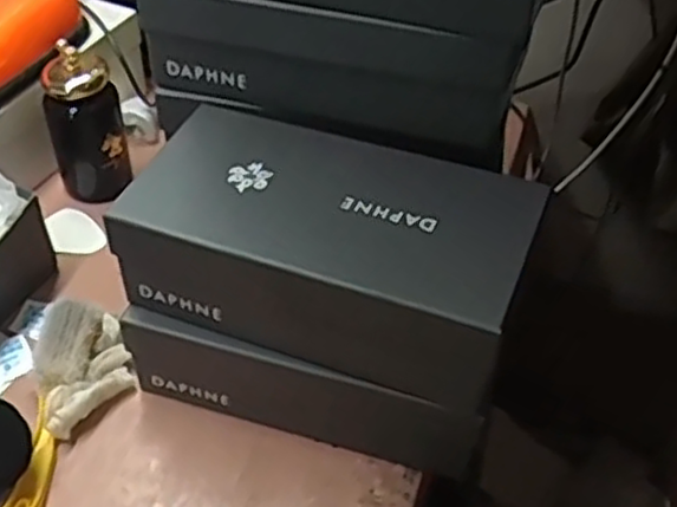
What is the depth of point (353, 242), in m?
0.614
